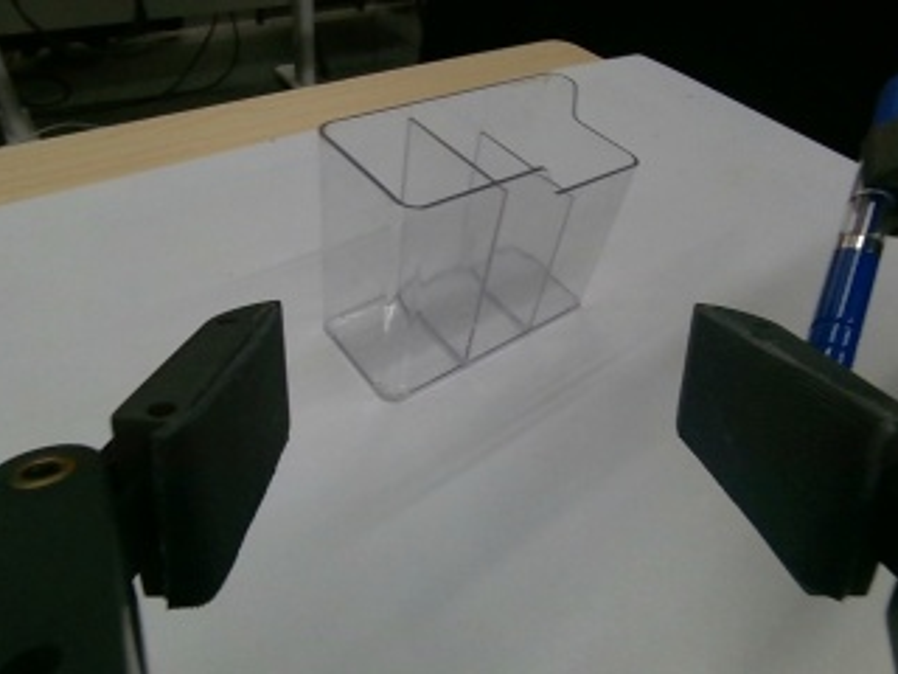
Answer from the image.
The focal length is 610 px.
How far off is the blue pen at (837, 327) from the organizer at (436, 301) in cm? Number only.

13.2

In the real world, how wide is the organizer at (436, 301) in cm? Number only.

13.2

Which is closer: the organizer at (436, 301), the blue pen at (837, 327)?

blue pen

